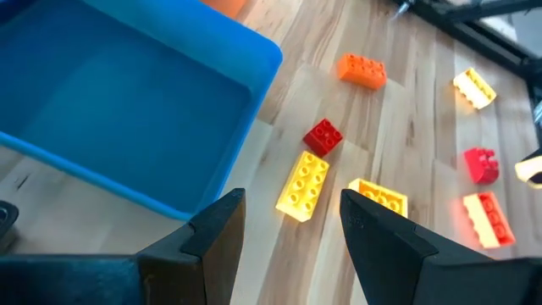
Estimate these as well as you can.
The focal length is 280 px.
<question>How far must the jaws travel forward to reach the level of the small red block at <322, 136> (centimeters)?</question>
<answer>Close to 19.4 cm.</answer>
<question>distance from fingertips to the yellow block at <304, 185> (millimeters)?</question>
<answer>Close to 160 mm.</answer>
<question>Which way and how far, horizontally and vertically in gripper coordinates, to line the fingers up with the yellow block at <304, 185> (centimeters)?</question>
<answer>To line the gripper up with the yellow block at <304, 185> in its own frame, it should move 2.0 cm to the right and 6.4 cm down.</answer>
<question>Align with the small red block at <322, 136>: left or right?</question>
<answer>It's right for the small red block at <322, 136>.</answer>
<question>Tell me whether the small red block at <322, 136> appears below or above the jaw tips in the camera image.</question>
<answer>In the camera image, the small red block at <322, 136> is above the jaw tips.</answer>
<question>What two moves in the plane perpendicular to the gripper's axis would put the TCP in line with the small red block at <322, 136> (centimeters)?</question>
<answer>It's 4.3 cm to the right and 2.9 cm down.</answer>
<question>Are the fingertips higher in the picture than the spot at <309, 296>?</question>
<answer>Yes.</answer>
